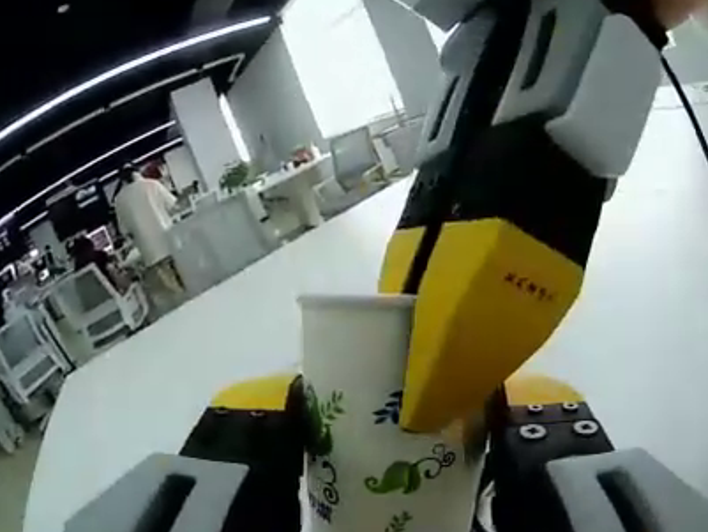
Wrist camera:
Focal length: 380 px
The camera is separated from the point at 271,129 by 5.7 m.
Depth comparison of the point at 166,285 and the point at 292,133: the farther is the point at 292,133.
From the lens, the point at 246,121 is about 6.1 m away.
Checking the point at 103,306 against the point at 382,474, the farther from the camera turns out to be the point at 103,306.
